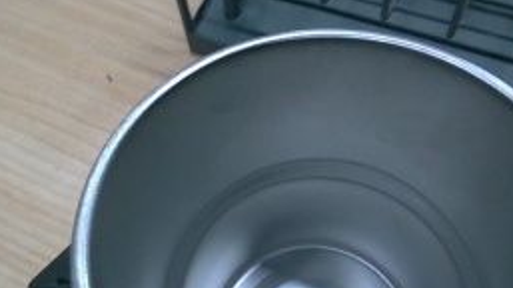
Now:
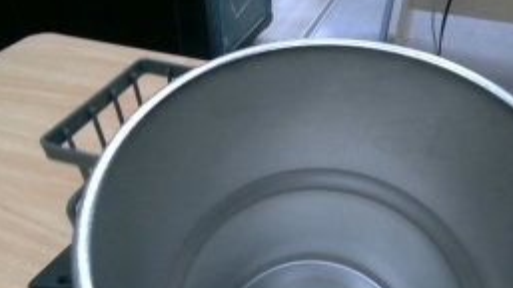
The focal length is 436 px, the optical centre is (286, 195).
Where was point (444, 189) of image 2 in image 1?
moved
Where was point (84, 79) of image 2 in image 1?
out of view
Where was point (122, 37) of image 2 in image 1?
out of view
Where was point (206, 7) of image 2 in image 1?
out of view
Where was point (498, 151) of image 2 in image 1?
on the gripper
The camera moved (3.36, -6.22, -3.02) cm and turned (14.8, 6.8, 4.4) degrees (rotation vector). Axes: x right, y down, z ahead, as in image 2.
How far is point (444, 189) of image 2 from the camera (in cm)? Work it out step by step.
Match in image 1: it moved, so can't triangulate
Depth ≈ 8.3 cm
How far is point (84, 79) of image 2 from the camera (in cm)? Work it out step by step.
Match in image 1: out of view, so can't triangulate
Depth ≈ 45.0 cm
